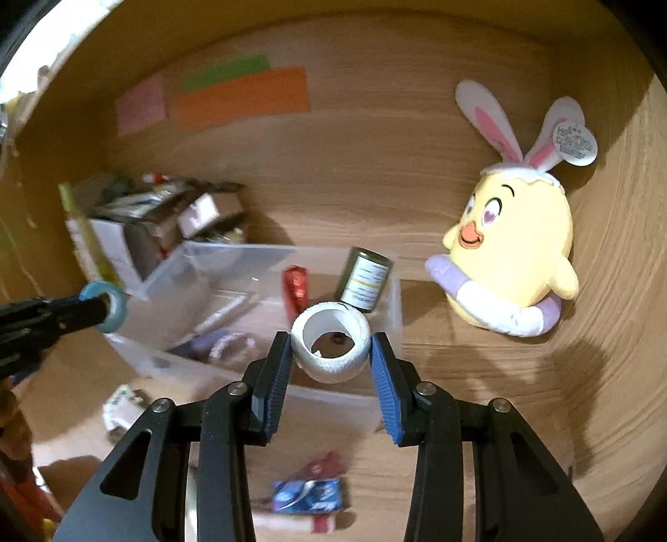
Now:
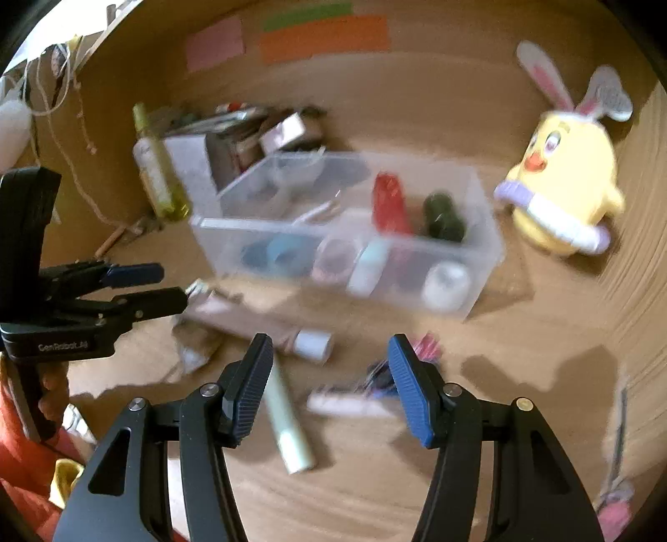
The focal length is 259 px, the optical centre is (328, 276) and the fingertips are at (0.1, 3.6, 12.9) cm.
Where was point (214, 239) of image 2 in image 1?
[132, 349]
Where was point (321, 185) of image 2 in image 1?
[239, 270]
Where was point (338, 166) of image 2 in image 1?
[250, 255]
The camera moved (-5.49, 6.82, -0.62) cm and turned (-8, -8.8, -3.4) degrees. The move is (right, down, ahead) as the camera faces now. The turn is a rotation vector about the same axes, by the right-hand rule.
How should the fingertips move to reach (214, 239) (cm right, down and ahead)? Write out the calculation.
Same point in image 1: (132, 349)
Lens distortion: too large to triangulate
Estimated depth ≈ 22.2 cm
Right of the camera ≈ -10.6 cm
Down from the camera ≈ -3.4 cm
Offset = (right, down, depth) - fingertips = (-10.6, -3.4, 22.2) - (0.1, 3.6, 12.9) = (-10.7, -7.0, 9.3) cm
Would the fingertips close on that exact spot? no
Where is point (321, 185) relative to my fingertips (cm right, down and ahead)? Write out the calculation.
Same point in image 1: (239, 270)
Lens distortion: too large to triangulate
Estimated depth ≈ 32.4 cm
Right of the camera ≈ -1.0 cm
Down from the camera ≈ -12.0 cm
Offset = (right, down, depth) - fingertips = (-1.0, -12.0, 32.4) - (0.1, 3.6, 12.9) = (-1.1, -15.6, 19.5) cm
Would the fingertips close on that exact spot? no
